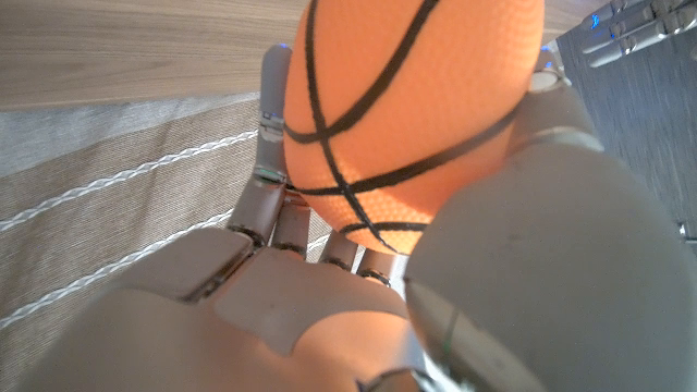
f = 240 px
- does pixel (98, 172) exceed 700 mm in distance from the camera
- nope
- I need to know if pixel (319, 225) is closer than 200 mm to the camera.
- nope
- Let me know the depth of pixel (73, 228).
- 327 mm
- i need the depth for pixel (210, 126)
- 398 mm
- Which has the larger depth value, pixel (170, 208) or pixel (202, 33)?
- pixel (170, 208)
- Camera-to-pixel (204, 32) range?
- 279 mm
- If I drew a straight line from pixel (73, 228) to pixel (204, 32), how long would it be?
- 298 mm
